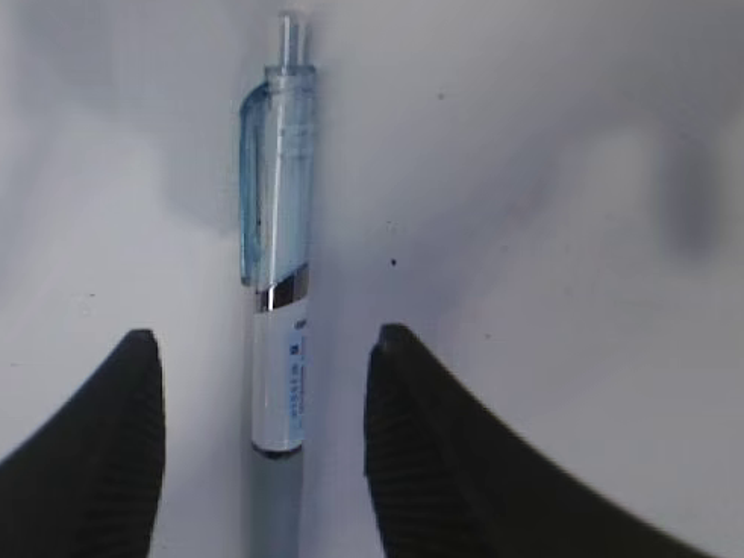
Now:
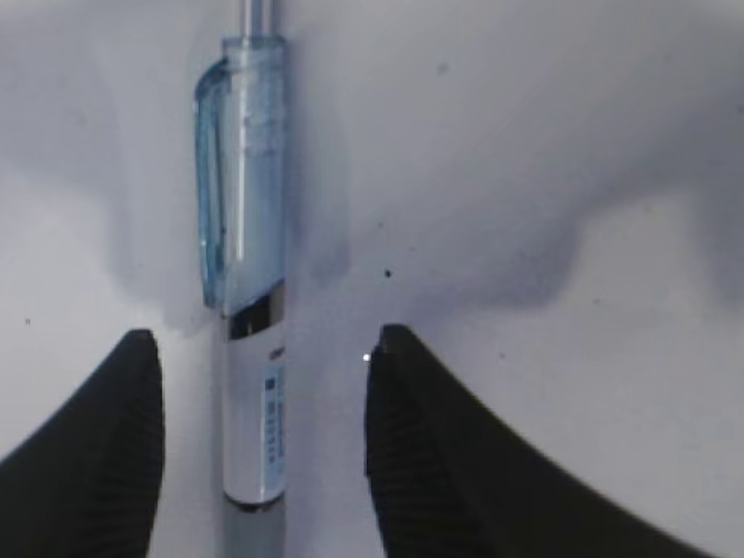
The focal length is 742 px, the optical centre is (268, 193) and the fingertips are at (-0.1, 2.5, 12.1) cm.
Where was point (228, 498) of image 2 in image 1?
[254, 446]
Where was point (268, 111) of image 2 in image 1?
[300, 124]
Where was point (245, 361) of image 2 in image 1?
[273, 330]
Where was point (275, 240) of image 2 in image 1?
[301, 230]
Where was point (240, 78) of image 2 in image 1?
[278, 97]
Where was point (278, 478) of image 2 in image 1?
[299, 430]
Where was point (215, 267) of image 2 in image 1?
[251, 252]
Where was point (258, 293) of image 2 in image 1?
[286, 274]
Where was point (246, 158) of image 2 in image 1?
[281, 161]
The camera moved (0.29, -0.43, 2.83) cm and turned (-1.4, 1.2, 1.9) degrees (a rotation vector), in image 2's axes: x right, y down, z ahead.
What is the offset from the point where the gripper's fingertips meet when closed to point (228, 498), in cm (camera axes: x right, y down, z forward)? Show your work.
Match in image 1: (254, 446)
Lens distortion: small
Without the rotation = (254, 446) rotated by (1.4, -1.2, -1.9) degrees = (247, 427)
Parallax in y = 427 - 498 = -71 px
Pixels from centre = 427 - 193 = 234 px
Depth = (focal length · move down - pixels from centre · move ahead) / parallax = (742 · (-0.43) - 234 · 2.83) / (-71) = (-319.06 - 662.22) / (-71) = -981.28 / (-71) = 13.8 cm
Right of the camera = (x - centre x) · depth / focal length = (228 - 268) · 13.8 / 742 = -0.7 cm
Down from the camera = (y - centre y) · depth / focal length = (498 - 193) · 13.8 / 742 = 5.7 cm
Offset = (right, down, depth) - fingertips = (-0.7, 5.7, 13.8) - (-0.1, 2.5, 12.1) = (-0.6, 3.2, 1.7) cm
Would the fingertips close on that exact spot? no
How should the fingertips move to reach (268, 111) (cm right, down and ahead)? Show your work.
Match in image 1: (300, 124)
Lens distortion: small
Without the rotation = (300, 124) rotated by (1.4, -1.2, -1.9) degrees = (282, 105)
Parallax in x = 282 - 268 = 14 px
Pixels from centre = 282 - 268 = 14 px
Depth = (focal length · move right - pixels from centre · move ahead) / parallax = (742 · 0.29 - 14 · 2.83) / 14 = (215.18 - 39.62) / 14 = 175.56 / 14 = 12.5 cm
Right of the camera = (x - centre x) · depth / focal length = (268 - 268) · 12.5 / 742 = 0.0 cm
Down from the camera = (y - centre y) · depth / focal length = (111 - 193) · 12.5 / 742 = -1.4 cm
Offset = (right, down, depth) - fingertips = (0.0, -1.4, 12.5) - (-0.1, 2.5, 12.1) = (0.1, -3.9, 0.4) cm
Would the fingertips close on that exact spot? no
